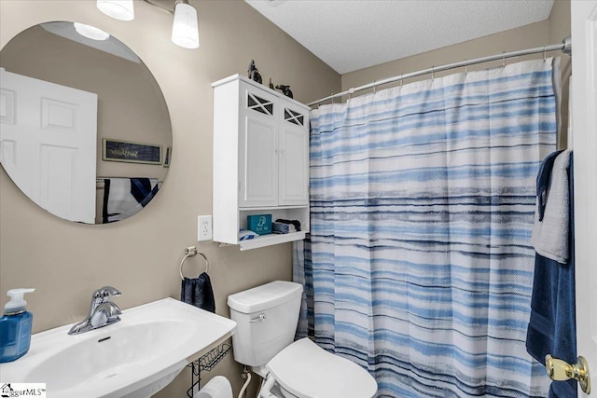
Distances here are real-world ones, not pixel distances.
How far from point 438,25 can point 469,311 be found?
1.82 meters

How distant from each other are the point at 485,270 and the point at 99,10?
2004 mm

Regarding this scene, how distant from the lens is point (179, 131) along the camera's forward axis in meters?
1.41

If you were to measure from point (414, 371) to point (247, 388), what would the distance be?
979mm

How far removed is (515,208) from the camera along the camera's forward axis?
54.6 inches

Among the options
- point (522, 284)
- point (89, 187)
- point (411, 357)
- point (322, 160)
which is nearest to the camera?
point (89, 187)

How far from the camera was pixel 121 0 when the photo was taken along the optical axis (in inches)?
42.4

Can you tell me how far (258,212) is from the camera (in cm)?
185

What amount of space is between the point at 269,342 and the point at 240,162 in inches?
38.3

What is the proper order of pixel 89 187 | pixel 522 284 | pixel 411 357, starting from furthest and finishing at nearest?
1. pixel 411 357
2. pixel 522 284
3. pixel 89 187

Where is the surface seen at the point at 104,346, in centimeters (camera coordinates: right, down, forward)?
(-66, 50, 101)

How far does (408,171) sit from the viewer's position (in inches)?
65.1

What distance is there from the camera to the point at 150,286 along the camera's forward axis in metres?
1.29

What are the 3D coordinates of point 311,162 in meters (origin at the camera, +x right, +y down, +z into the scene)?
(0.09, -0.25, 2.05)

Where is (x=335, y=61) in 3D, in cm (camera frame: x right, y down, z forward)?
(31, -117, 255)

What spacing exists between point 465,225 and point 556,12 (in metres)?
1.43

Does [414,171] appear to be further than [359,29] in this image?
No

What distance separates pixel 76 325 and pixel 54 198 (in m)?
0.45

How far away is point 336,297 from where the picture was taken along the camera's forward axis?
6.23 feet

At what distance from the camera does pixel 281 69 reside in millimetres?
2064

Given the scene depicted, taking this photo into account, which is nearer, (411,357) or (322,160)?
(411,357)

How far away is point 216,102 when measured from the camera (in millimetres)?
1558
